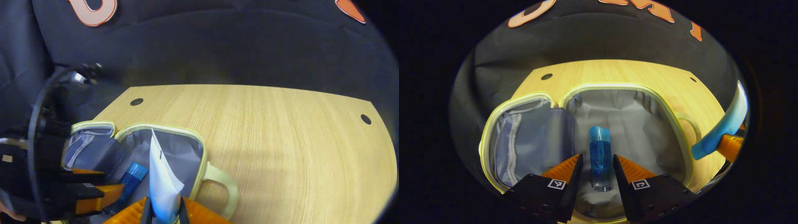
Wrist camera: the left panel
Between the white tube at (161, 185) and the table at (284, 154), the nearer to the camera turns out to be the white tube.
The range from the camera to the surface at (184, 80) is 59 cm.
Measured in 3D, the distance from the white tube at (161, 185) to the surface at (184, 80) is 52 cm.
